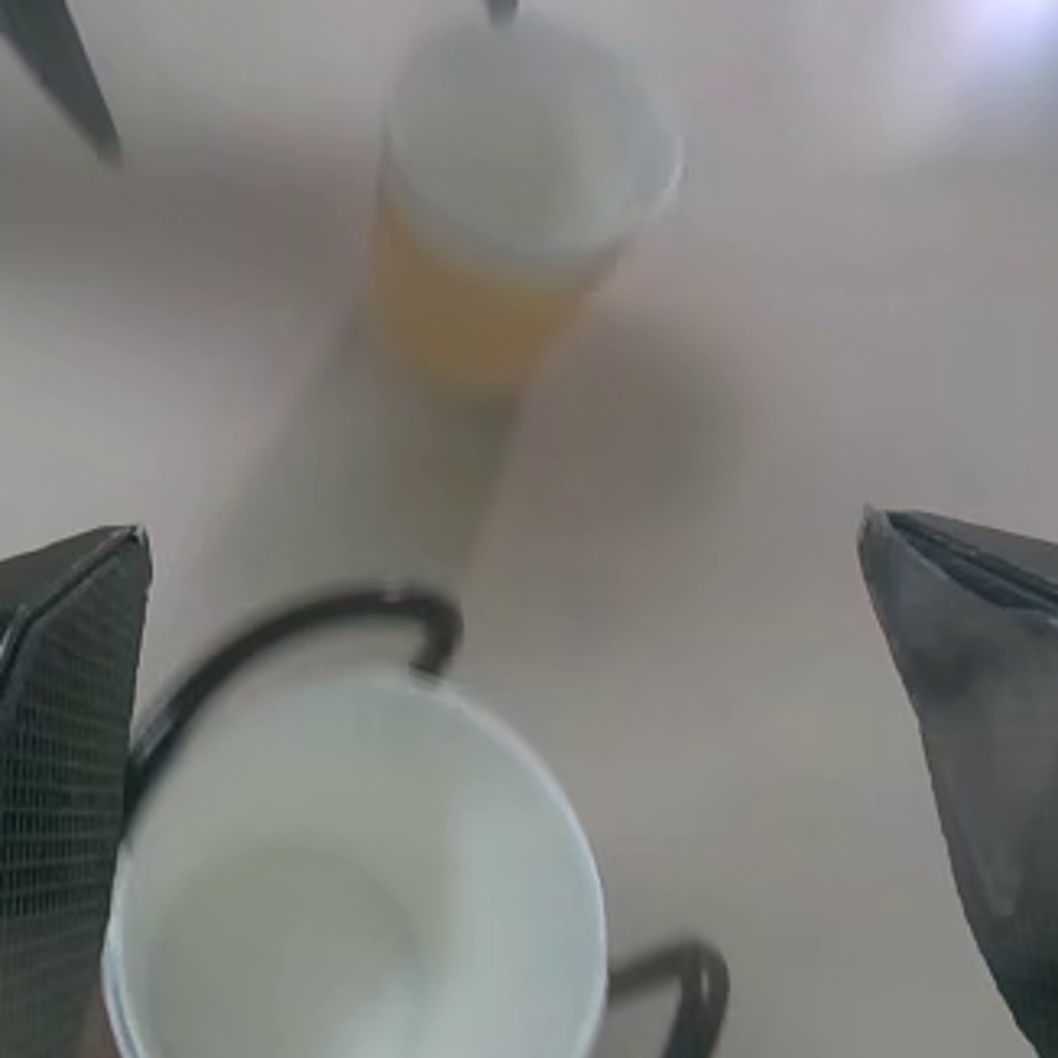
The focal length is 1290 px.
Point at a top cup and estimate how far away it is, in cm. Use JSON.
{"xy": [533, 154], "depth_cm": 31.8}
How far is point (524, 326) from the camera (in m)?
0.337
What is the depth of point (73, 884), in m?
0.080
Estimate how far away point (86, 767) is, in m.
0.083
